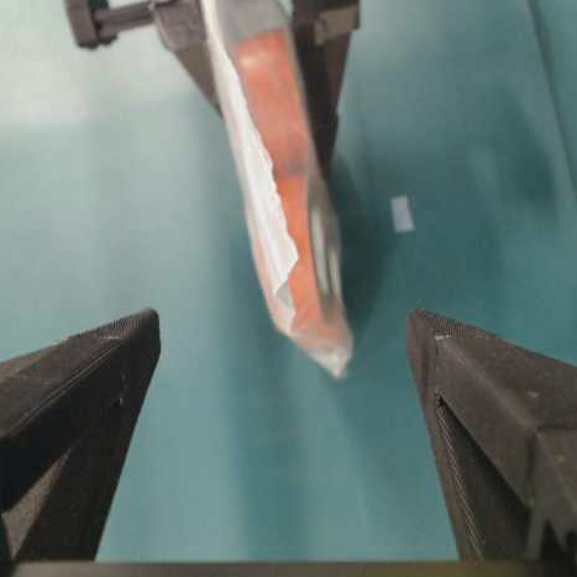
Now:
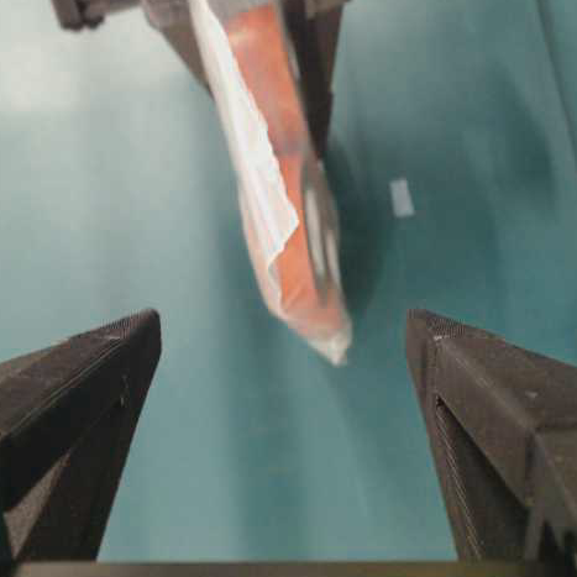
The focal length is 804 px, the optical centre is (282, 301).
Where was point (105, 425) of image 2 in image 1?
on the gripper
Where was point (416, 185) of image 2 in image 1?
[417, 202]
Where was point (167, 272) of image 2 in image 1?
[173, 283]
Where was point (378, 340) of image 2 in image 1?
[380, 352]
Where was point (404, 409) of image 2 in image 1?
[405, 420]
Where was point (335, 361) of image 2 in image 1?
[336, 373]
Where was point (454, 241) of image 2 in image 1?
[454, 257]
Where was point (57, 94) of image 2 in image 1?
[67, 108]
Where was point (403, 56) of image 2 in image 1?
[406, 77]
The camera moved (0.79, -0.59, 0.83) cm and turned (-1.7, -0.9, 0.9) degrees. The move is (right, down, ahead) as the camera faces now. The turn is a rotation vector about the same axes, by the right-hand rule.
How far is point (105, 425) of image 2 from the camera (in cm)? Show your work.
Same point in image 1: it moves with the camera, so can't triangulate
Depth by eye ≈ 13.4 cm
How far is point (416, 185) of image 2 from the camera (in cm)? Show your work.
Same point in image 1: (417, 202)
Lens distortion: small
Corrected for the turn = (417, 202) rotated by (1.7, 0.9, -0.9) degrees = (429, 175)
Shift in x = 429 − 416 = 13 px
Pixels from centre = 429 − 282 = 147 px
Depth = (focal length × move right − pixels from centre × move ahead) / shift = (804 × 0.79 − 147 × 0.83) / 13 = (635.16 − 122.01) / 13 = 513.15 / 13 = 39.5 cm
